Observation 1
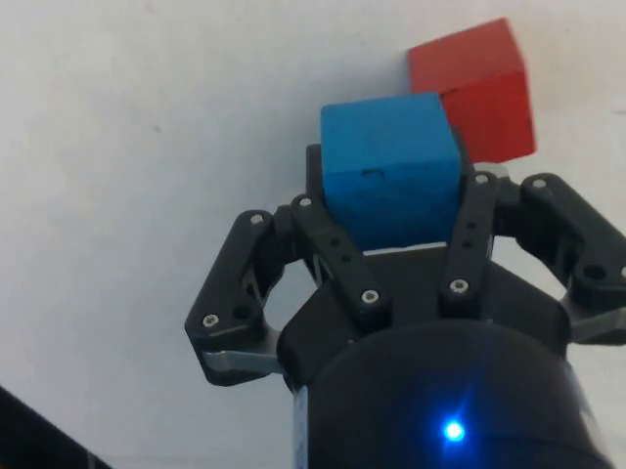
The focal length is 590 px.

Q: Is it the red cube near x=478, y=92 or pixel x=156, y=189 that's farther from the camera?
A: Pixel x=156, y=189
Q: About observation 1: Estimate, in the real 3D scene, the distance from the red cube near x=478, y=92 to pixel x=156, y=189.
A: 20.8 cm
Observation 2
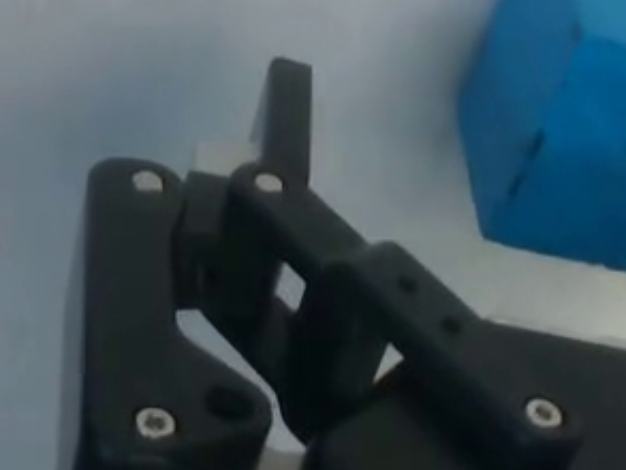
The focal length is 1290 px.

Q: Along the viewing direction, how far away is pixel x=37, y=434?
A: 37.7 cm
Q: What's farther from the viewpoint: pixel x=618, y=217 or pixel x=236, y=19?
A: Pixel x=236, y=19
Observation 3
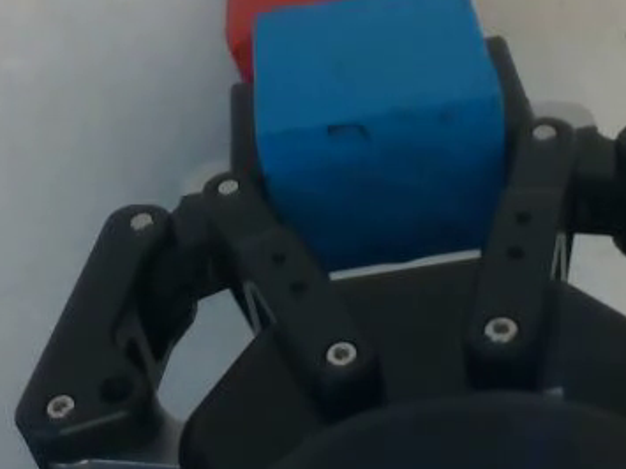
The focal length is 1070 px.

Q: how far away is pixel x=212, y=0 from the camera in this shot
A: 30.6 cm
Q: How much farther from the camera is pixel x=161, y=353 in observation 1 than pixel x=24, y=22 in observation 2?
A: 20.3 cm
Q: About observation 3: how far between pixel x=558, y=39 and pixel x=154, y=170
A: 12.9 cm
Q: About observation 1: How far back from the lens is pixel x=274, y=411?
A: 55.2 cm
